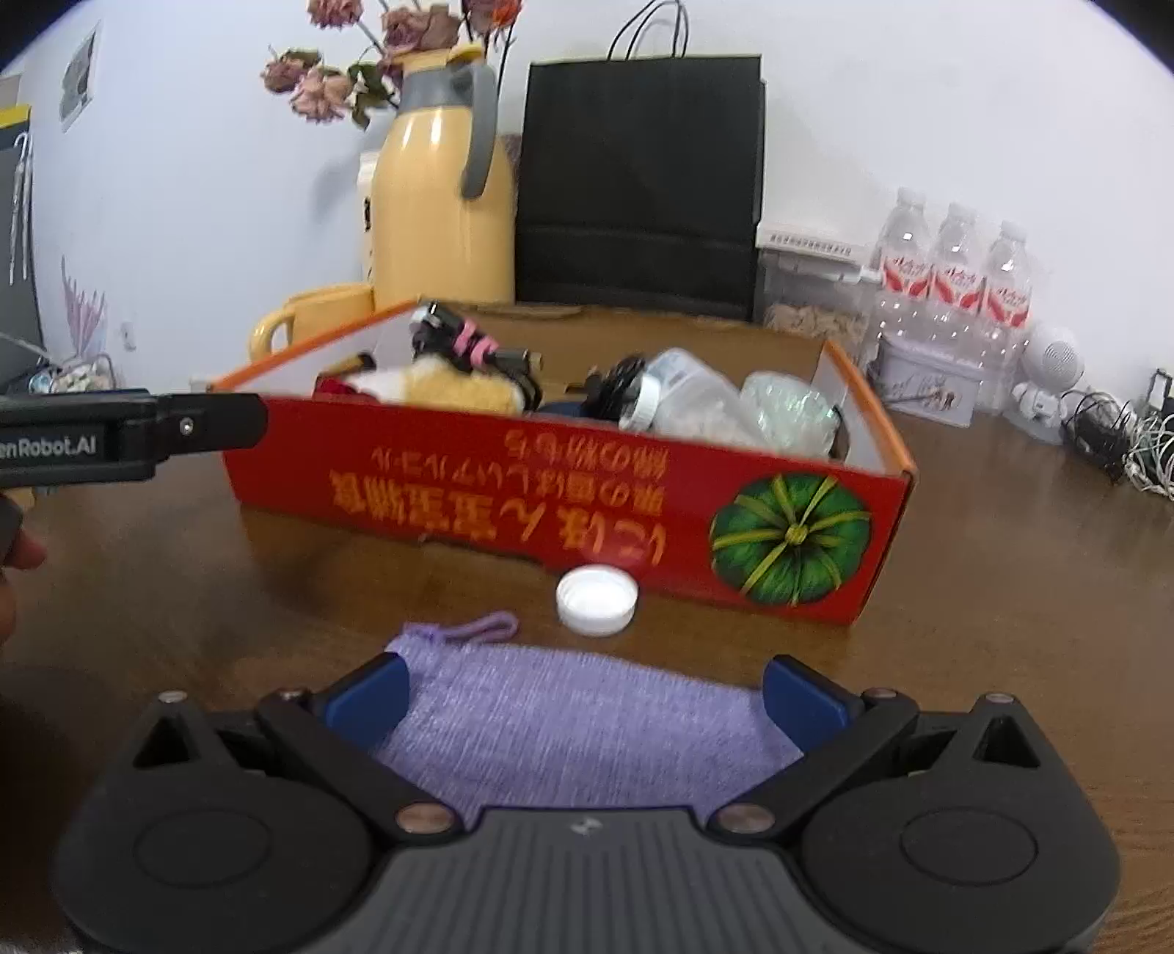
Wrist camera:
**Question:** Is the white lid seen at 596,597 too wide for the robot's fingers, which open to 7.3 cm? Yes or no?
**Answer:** No.

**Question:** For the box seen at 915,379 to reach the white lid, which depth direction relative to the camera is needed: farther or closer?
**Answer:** Closer.

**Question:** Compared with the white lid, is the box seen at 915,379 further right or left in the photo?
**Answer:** Right.

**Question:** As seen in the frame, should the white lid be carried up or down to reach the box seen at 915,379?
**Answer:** Up.

